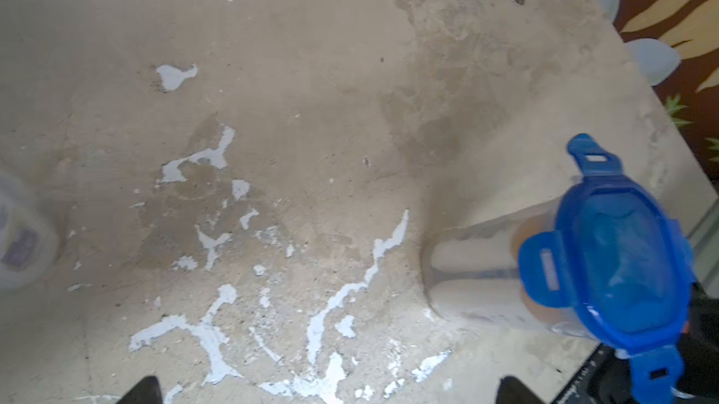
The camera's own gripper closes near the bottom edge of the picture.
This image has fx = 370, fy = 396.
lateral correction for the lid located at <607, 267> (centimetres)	14 right
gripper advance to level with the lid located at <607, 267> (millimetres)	82
